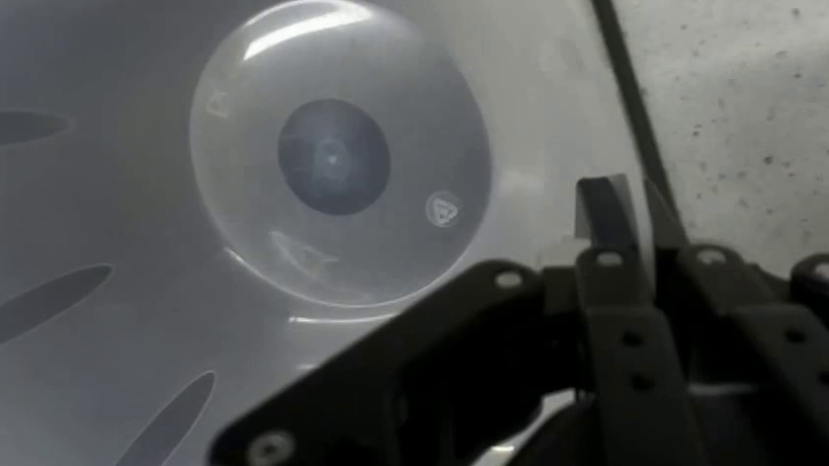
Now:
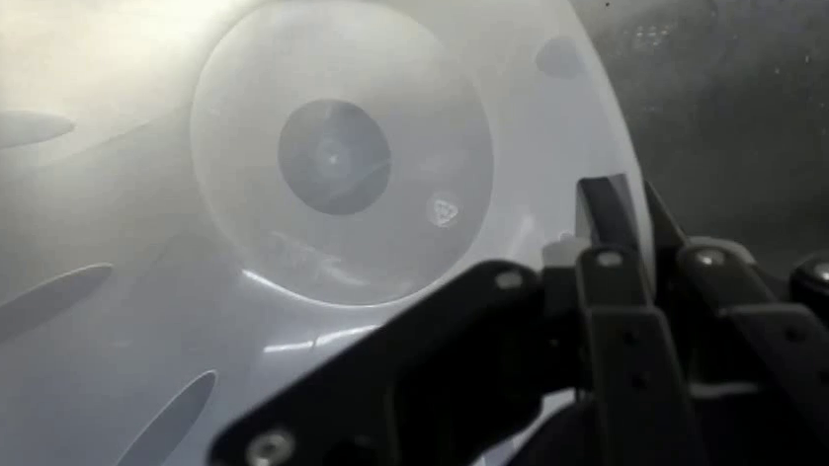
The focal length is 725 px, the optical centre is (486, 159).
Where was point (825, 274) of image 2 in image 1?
on the gripper
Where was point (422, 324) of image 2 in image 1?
on the gripper
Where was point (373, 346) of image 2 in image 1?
on the gripper
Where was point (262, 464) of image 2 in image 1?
on the gripper
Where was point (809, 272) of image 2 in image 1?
on the gripper
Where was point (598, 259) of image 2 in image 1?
on the gripper
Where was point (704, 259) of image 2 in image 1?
on the gripper
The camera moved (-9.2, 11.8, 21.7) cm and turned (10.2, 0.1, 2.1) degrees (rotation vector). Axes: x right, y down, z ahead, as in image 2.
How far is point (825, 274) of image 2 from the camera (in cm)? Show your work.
In image 1: it moves with the camera, so can't triangulate
Depth: about 12.1 cm
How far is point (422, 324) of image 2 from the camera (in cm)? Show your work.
In image 1: it moves with the camera, so can't triangulate
Depth: about 11.0 cm
